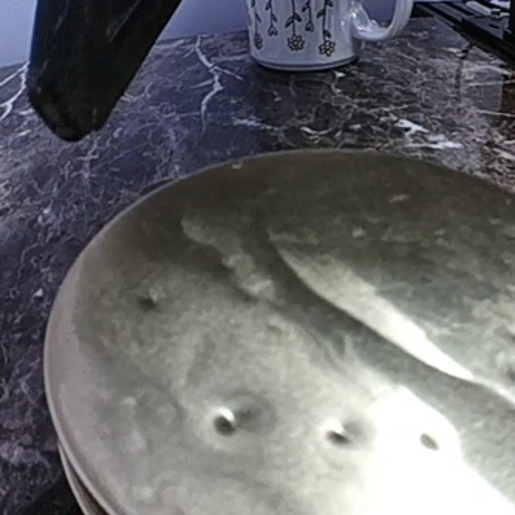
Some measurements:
the gold-rimmed round lid seen at 314,350 lateral offset (centimeters)	left: 0.5
Aim at the gold-rimmed round lid seen at 314,350 image vertical direction	up
depth at the gold-rimmed round lid seen at 314,350 (centimeters)	6.1
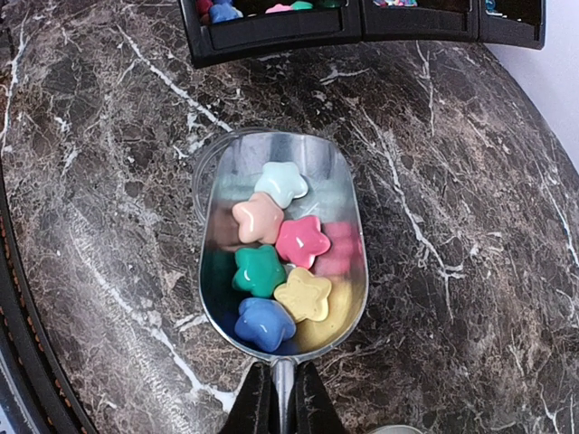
the scoop seen at 330,199 lateral offset (centimeters)	right: 2.1
Aim at the scoop seen at 330,199 image vertical direction	up
depth at the scoop seen at 330,199 (centimeters)	13.4
